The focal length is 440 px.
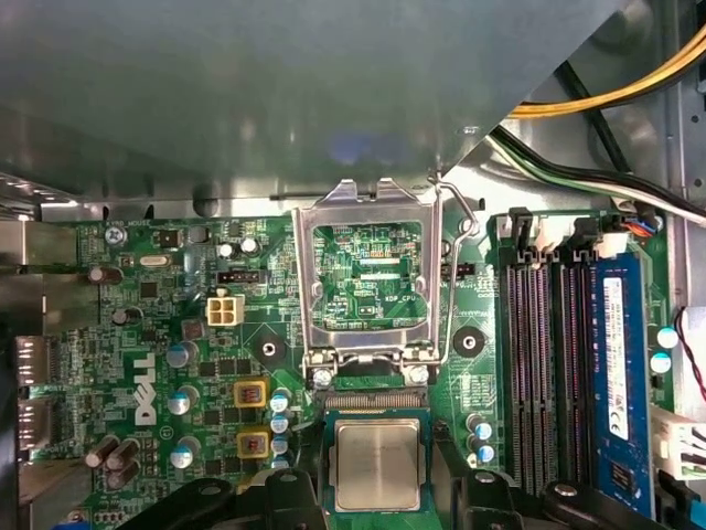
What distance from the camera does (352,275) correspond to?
6.47 inches

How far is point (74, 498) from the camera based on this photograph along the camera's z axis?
149mm

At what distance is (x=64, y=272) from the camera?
0.152m

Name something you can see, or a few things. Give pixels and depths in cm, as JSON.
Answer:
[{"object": "green motherboard", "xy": [166, 330], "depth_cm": 16.2}, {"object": "cpu", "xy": [377, 457], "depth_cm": 15.1}]

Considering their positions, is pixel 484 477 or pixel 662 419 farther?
pixel 662 419

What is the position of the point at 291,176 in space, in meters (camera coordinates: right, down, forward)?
(-0.020, -0.030, 0.139)

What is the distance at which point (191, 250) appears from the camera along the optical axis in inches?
6.39

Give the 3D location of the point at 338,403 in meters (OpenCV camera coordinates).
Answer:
(-0.006, 0.048, 0.156)

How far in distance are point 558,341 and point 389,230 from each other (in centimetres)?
7.7

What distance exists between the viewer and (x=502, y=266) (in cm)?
16.6

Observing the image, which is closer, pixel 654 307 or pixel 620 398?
pixel 620 398

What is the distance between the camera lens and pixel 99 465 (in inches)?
5.89

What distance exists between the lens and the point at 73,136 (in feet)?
0.312

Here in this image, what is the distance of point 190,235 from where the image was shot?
0.529 feet

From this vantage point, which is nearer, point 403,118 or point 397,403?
point 403,118

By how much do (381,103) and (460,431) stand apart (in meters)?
0.129

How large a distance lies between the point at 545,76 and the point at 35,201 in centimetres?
17.7
